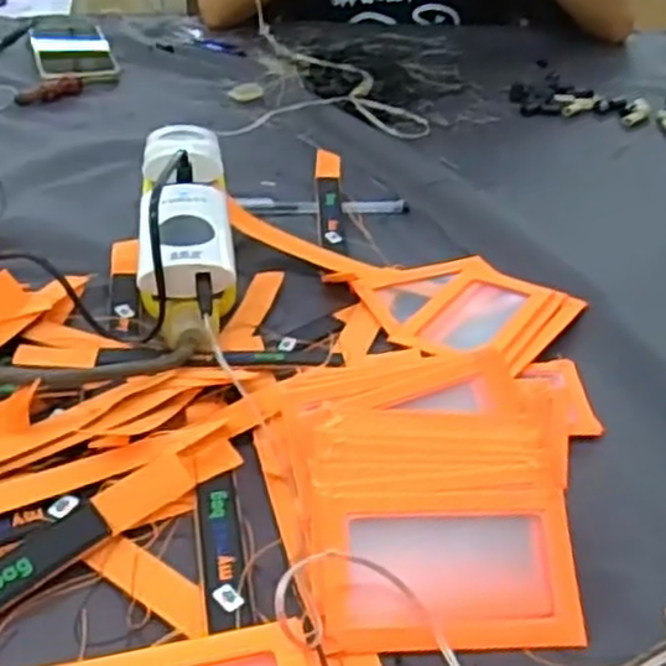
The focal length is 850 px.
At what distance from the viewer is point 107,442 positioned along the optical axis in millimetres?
409

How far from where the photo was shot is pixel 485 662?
13.28 inches

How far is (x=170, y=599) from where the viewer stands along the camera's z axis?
1.152ft

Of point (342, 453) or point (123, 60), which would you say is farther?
point (123, 60)

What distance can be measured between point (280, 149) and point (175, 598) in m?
0.468

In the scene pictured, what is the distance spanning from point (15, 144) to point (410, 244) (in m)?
0.359

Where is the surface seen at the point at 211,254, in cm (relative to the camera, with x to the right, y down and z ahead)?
(-7.1, -4.6, 49.6)

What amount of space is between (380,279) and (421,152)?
219 mm

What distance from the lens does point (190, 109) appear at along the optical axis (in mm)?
807

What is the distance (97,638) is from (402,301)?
28.3 centimetres

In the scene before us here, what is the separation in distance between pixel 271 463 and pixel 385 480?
0.225 ft

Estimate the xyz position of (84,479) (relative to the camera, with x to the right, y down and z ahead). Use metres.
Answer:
(-0.112, 0.066, 0.388)

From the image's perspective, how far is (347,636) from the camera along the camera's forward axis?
0.338 meters

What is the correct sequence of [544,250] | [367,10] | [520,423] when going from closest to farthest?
[520,423]
[544,250]
[367,10]

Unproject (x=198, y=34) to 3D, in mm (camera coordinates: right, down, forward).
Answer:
(-157, -349, 982)

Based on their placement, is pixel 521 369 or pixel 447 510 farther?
pixel 521 369

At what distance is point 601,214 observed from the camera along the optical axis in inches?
26.40

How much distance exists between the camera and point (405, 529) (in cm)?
36.5

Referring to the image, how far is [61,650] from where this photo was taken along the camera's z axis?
0.336 m

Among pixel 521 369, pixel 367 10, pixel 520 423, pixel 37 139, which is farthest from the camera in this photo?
pixel 367 10

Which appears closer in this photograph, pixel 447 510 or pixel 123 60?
pixel 447 510

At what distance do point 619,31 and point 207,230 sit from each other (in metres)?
0.737

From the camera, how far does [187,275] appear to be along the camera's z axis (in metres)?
0.478
